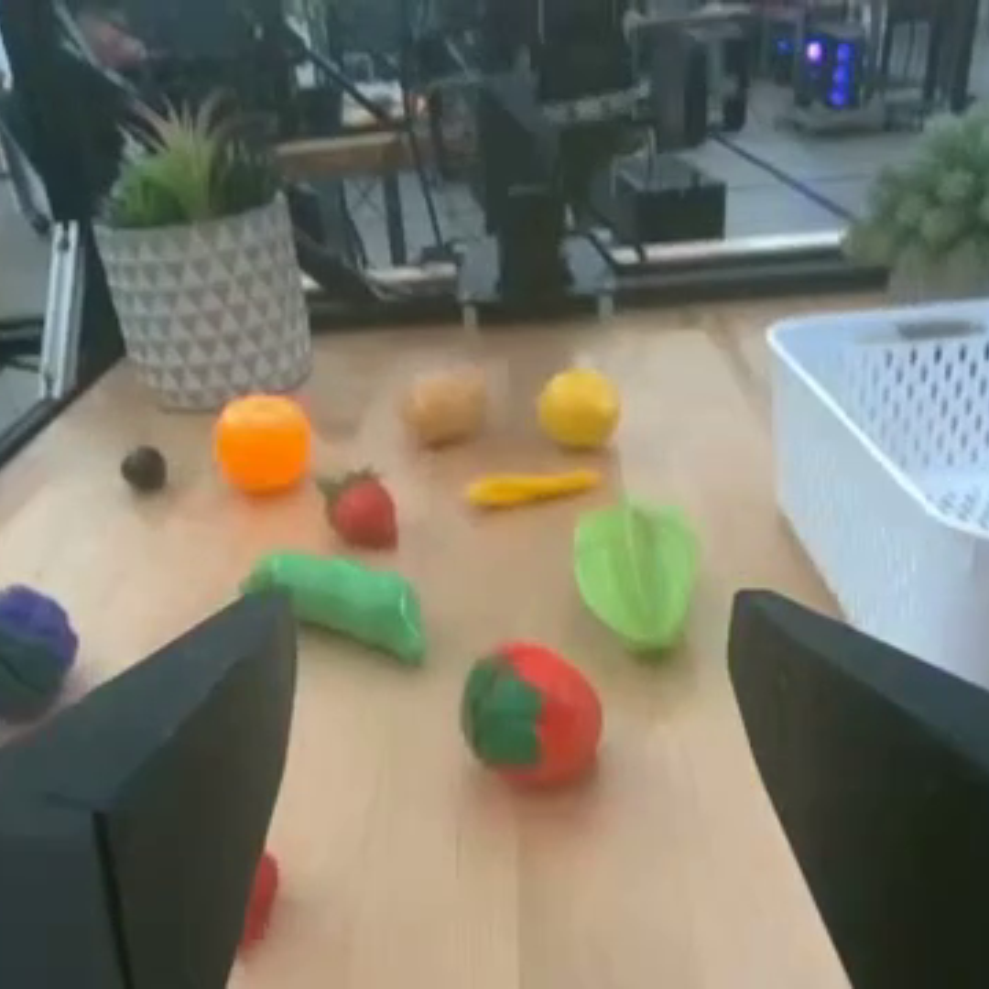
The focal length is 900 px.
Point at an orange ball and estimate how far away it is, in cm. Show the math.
Pixel: (262, 438)
Opposite edges: (262, 396), (262, 493)
Apparent size = 493 - 396 = 97 px
Real size: about 5.2 cm
Distance = focal length * real size / apparent size = 900 * 5.2 / 97 = 48.2 cm
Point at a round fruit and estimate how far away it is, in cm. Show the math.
Pixel: (581, 396)
Opposite edges: (537, 407), (619, 407)
Apparent size = 619 - 537 = 82 px
Real size: about 4.5 cm
Distance = focal length * real size / apparent size = 900 * 4.5 / 82 = 49.4 cm
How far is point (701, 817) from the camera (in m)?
0.276
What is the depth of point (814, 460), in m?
0.353
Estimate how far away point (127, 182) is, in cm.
58.6
